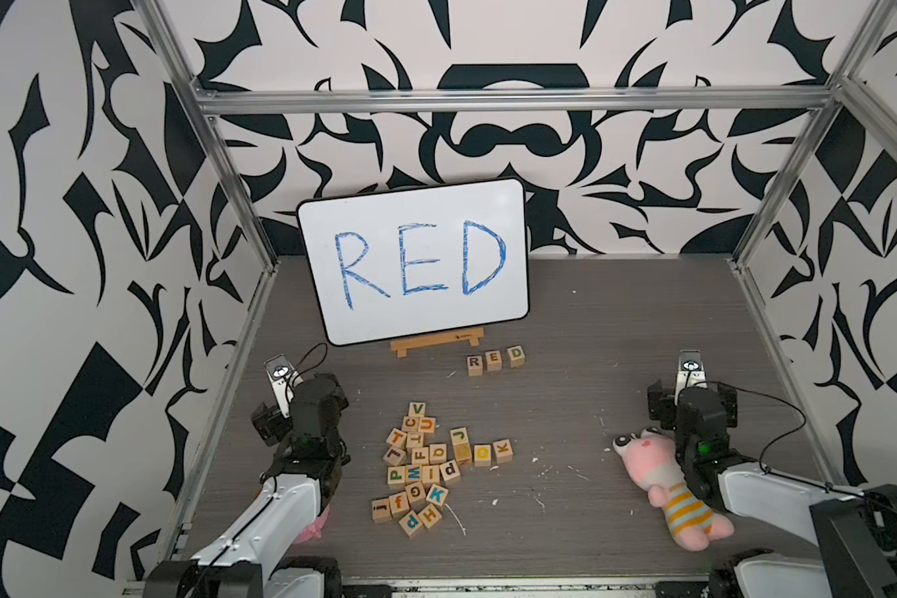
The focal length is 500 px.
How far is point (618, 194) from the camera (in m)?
1.148
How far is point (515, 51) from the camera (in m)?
0.894
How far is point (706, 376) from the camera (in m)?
0.809
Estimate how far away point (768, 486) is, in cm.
57.8
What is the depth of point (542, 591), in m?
0.785
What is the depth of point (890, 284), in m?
0.831
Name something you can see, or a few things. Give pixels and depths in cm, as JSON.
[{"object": "wooden block purple p", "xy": [450, 473], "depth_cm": 86.6}, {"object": "wooden block blue K", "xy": [437, 494], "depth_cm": 84.1}, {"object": "wooden block brown K", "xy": [503, 451], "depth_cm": 89.2}, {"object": "white board reading RED", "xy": [403, 264], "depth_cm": 95.3}, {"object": "wooden block red f", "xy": [399, 504], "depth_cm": 83.5}, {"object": "wooden board stand", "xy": [401, 346], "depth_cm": 100.2}]
